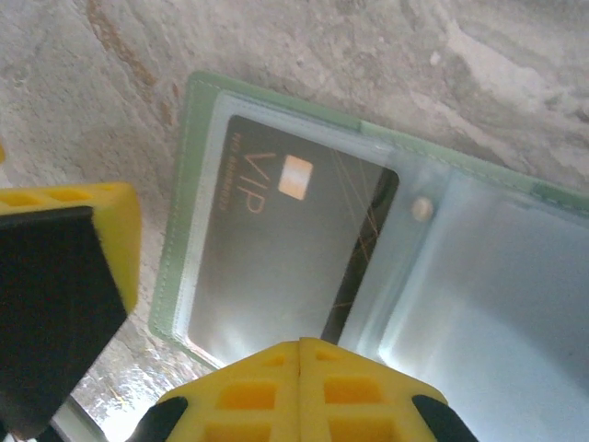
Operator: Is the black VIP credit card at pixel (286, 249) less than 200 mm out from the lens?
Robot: yes
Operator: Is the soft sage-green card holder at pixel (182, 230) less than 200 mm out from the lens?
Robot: yes
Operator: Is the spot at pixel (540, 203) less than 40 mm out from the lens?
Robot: no
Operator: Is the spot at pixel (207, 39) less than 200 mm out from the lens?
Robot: yes
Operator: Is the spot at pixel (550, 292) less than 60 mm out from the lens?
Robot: no
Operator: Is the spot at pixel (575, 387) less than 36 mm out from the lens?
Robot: no
